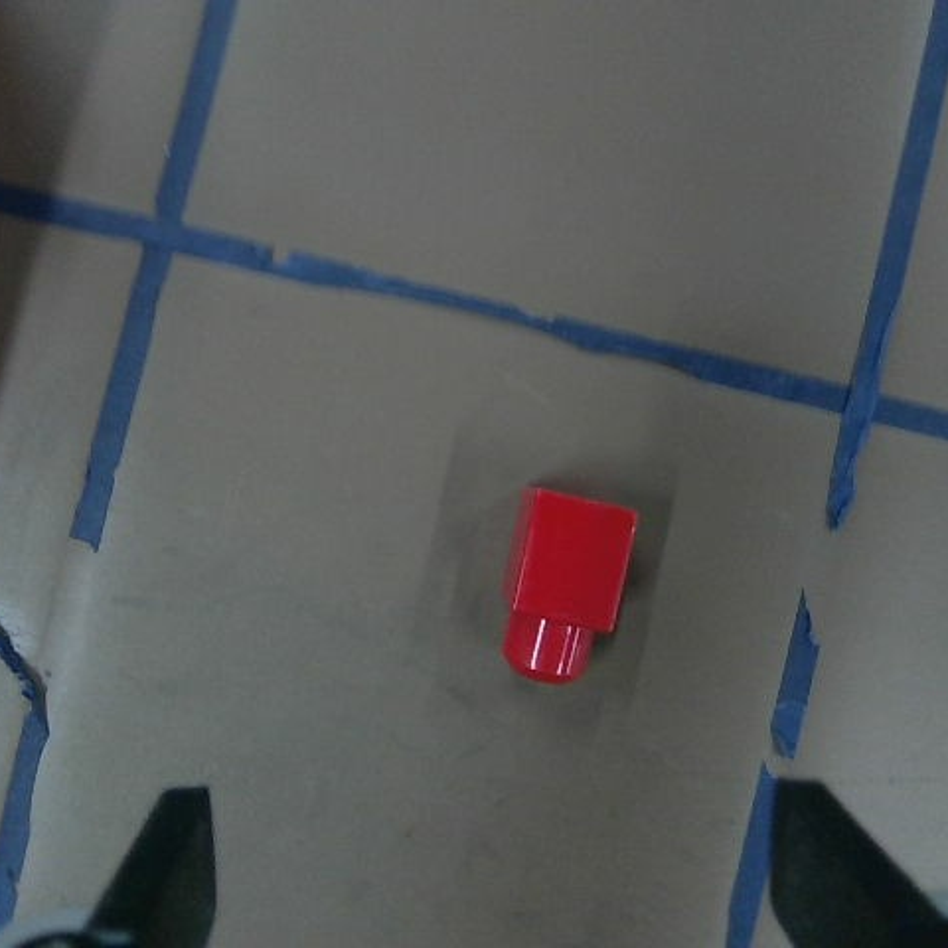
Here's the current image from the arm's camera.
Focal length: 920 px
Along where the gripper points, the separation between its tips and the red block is 98 mm.
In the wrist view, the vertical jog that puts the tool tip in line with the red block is 28 mm up.
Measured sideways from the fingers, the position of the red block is 31 mm to the right.
